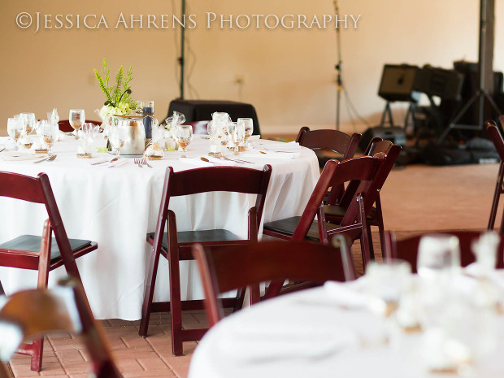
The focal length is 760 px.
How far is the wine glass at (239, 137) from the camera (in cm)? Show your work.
Opposite edges: (237, 121), (237, 154)
Real span: about 16.9 cm
Span in the image = 154 - 121 = 33 px
Distance from the camera = focal length * real span / span in the image = 760 * 16.9 / 33 = 389.2 cm
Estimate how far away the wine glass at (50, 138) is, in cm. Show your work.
Opposite edges: (49, 121), (51, 155)
Real span: about 16.6 cm
Span in the image = sqrt((51 - 49)^2 + (155 - 121)^2) = 34 px
Distance from the camera = focal length * real span / span in the image = 760 * 16.6 / 34 = 371.1 cm
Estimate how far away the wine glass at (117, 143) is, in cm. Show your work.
Opposite edges: (119, 126), (117, 157)
Real span: about 15.0 cm
Span in the image = sqrt((119 - 117)^2 + (157 - 126)^2) = 31 px
Distance from the camera = focal length * real span / span in the image = 760 * 15.0 / 31 = 367.7 cm
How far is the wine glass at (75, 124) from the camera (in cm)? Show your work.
Opposite edges: (76, 109), (76, 135)
Real span: about 14.2 cm
Span in the image = 135 - 109 = 26 px
Distance from the camera = focal length * real span / span in the image = 760 * 14.2 / 26 = 415.1 cm
